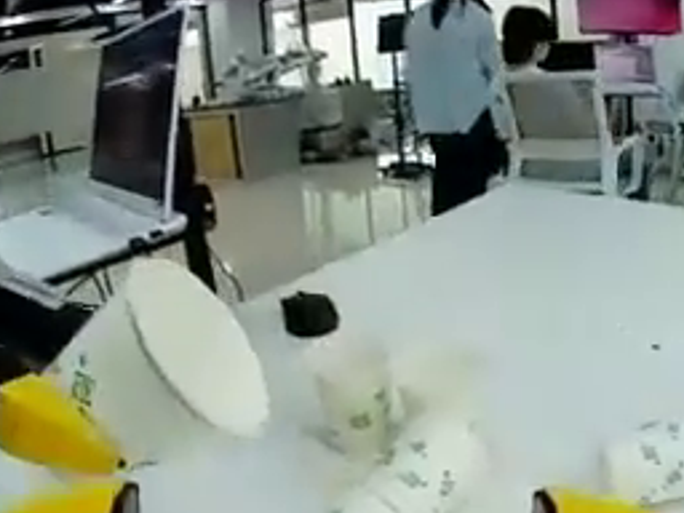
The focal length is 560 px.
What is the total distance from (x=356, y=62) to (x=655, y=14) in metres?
3.376

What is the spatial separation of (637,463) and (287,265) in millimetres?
2707

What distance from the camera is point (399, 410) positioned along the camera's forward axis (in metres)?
0.454

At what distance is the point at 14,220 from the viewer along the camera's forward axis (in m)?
0.747

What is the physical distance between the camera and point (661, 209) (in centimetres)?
101.3

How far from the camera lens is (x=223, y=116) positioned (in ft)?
16.140

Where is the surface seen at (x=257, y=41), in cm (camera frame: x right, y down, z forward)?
(-87.2, -222.4, 549.2)

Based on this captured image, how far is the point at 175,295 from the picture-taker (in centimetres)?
20.2

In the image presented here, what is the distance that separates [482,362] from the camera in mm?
427

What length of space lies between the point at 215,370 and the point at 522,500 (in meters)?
0.293

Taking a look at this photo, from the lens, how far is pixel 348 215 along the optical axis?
12.631ft

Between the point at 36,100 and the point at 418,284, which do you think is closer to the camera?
the point at 418,284

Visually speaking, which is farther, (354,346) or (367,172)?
(367,172)

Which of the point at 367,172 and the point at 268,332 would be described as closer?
the point at 268,332

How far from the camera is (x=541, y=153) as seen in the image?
2216 millimetres

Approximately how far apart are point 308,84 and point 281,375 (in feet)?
16.614

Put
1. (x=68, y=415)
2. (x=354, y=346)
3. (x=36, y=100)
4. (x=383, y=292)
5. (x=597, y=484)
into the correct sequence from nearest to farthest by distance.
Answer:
(x=68, y=415) → (x=597, y=484) → (x=354, y=346) → (x=383, y=292) → (x=36, y=100)

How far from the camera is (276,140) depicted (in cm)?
511.6

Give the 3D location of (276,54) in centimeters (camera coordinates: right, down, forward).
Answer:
(-64.3, -198.0, 526.4)

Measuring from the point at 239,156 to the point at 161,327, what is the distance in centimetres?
492.8

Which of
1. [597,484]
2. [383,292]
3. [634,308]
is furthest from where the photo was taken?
[383,292]

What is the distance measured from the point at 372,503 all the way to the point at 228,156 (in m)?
4.929

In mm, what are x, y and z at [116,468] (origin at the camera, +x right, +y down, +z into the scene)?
(-79, 76, 178)
